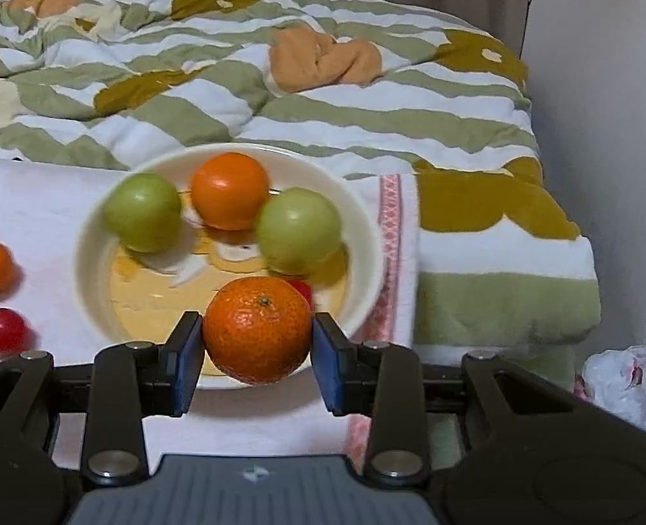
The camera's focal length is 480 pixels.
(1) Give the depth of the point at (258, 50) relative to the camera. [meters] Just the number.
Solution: 0.796
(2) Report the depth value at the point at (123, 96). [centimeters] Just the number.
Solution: 74.4
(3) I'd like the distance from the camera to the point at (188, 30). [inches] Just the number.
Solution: 36.9
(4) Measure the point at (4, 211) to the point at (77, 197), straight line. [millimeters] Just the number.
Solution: 68
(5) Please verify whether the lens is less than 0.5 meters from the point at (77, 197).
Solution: Yes
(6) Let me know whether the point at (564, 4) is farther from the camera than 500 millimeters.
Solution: Yes
